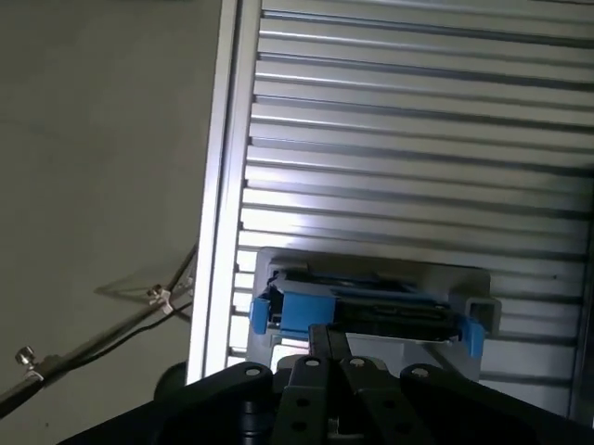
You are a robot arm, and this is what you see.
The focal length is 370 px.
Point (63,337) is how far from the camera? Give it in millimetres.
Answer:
Point (63,337) sits about 1152 mm away.
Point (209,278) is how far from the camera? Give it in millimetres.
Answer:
Point (209,278) sits about 345 mm away.
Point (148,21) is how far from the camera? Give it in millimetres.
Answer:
Point (148,21) sits about 1158 mm away.
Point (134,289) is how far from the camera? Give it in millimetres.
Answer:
Point (134,289) sits about 1144 mm away.
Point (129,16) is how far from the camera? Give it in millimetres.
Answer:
Point (129,16) sits about 1160 mm away.
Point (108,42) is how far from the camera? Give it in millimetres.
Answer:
Point (108,42) sits about 1163 mm away.
